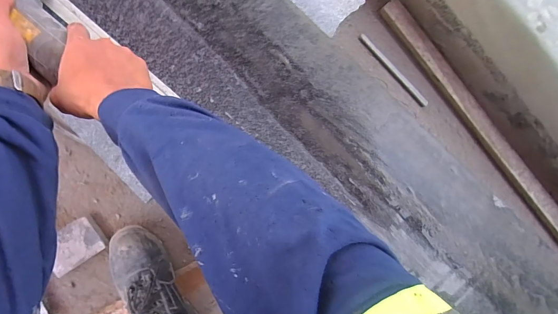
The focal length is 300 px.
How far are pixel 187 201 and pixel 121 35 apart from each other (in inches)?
12.48

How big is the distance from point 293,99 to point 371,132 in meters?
0.123

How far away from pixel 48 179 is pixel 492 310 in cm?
60.7

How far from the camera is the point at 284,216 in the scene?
6.81 inches

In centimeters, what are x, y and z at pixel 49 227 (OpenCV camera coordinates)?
(-20.2, 6.2, 26.1)

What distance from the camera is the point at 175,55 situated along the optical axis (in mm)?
409

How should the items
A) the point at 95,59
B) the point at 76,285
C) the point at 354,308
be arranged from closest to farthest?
the point at 354,308 < the point at 95,59 < the point at 76,285

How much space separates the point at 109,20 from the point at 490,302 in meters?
0.693

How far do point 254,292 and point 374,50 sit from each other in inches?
23.61

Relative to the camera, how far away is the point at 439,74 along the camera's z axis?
64.2 centimetres

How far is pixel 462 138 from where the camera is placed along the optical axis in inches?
26.54

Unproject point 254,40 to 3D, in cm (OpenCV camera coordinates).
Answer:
(-3.5, -16.5, 41.7)

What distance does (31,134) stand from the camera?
0.259 meters

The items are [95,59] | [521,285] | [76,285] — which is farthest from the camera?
[76,285]

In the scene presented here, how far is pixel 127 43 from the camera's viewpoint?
0.404 metres

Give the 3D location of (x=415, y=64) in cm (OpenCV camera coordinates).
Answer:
(30.4, -20.7, 65.4)

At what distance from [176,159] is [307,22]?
306 millimetres

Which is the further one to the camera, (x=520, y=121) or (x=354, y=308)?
(x=520, y=121)

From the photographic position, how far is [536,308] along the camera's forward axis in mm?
465

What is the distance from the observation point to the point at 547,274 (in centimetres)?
45.7

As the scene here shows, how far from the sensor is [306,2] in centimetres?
43.7

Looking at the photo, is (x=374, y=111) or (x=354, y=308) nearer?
(x=354, y=308)

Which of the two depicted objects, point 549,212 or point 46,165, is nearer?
point 46,165
